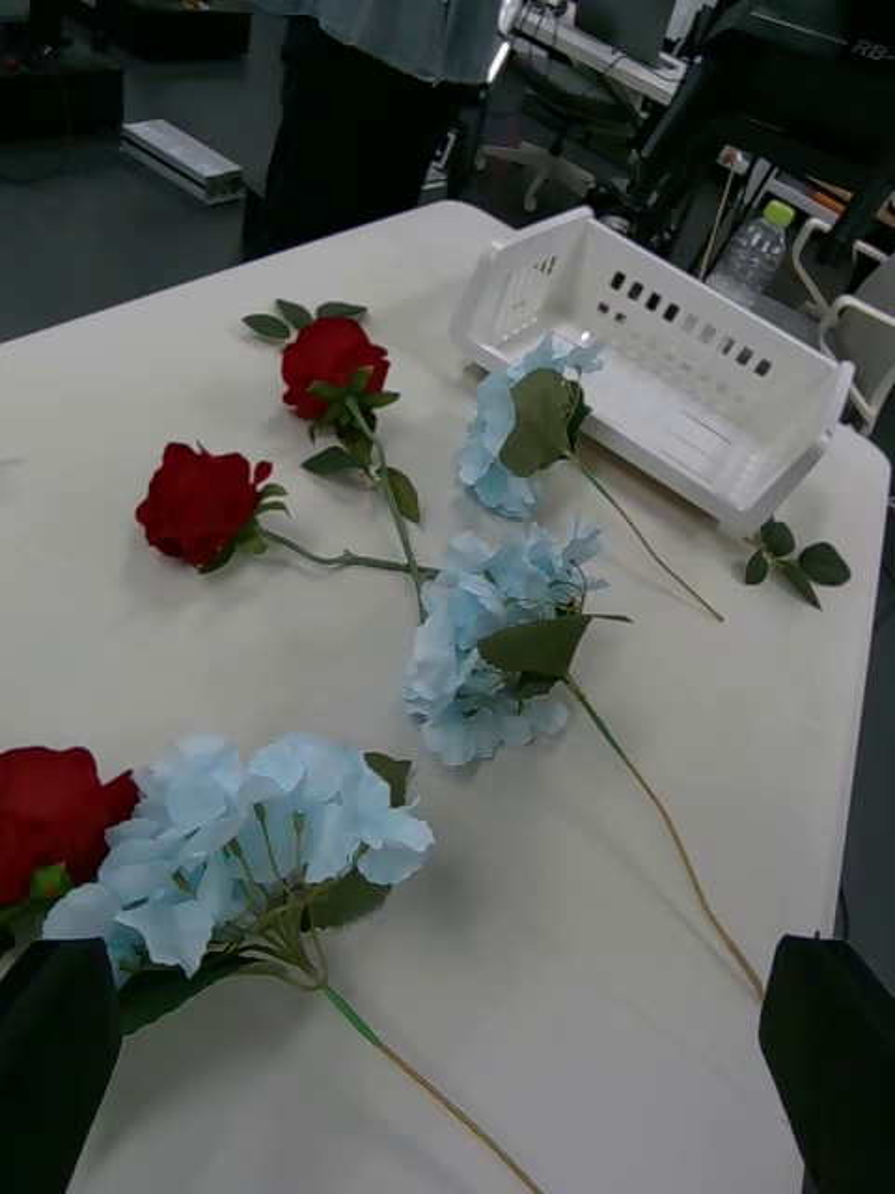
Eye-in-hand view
The thin stem located at (744,963) lies at roughly 0.423 m from the camera.
Of the red flower located at (194,508) and the red rose located at (334,349), the camera is closer to the red flower.
The span of the red flower located at (194,508) from edge to edge is 0.066 m.
In camera coordinates, the green stem located at (722,620) has a depth of 0.629 m.
